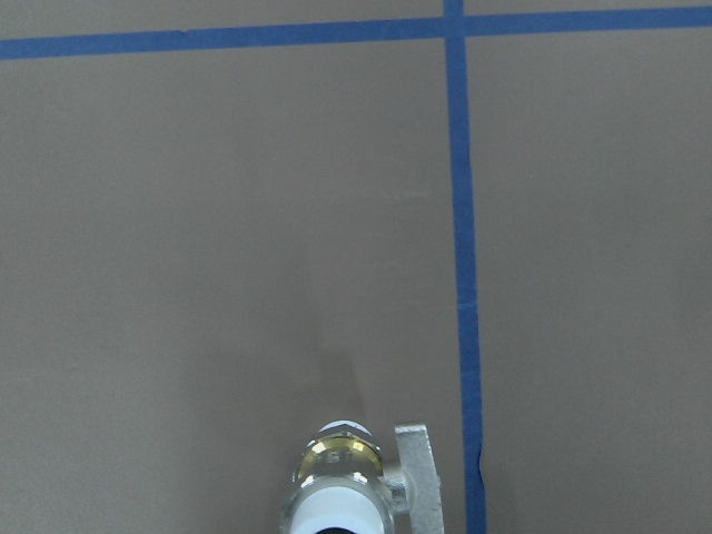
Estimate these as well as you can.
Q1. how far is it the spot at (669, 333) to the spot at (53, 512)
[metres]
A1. Approximately 0.324m.

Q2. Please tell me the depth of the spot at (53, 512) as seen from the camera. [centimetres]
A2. About 26.3cm.

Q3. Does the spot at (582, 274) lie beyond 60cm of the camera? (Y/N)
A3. N.

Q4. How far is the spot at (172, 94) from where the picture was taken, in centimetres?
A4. Approximately 25.6cm.

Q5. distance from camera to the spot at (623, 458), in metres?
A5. 0.258m, roughly.

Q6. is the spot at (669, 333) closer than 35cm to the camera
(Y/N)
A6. Y.

